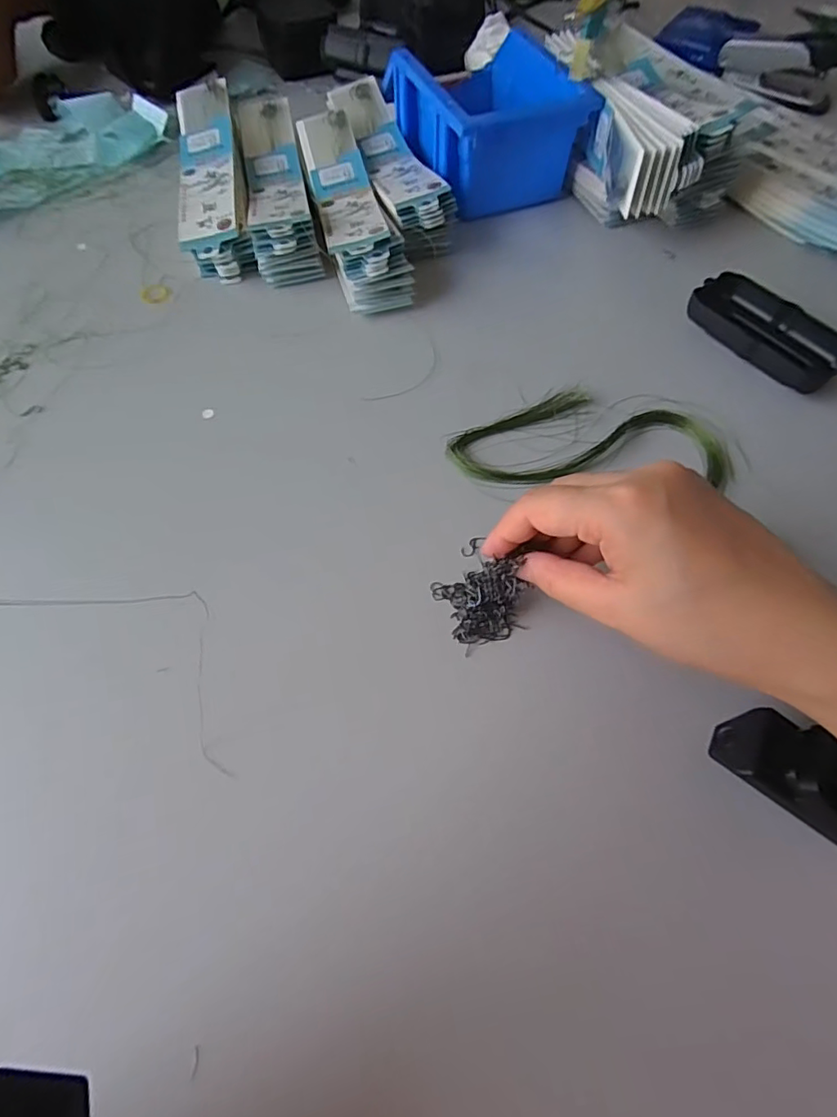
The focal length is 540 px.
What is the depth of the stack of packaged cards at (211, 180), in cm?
44.7
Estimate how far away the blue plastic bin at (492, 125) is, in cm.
47.3
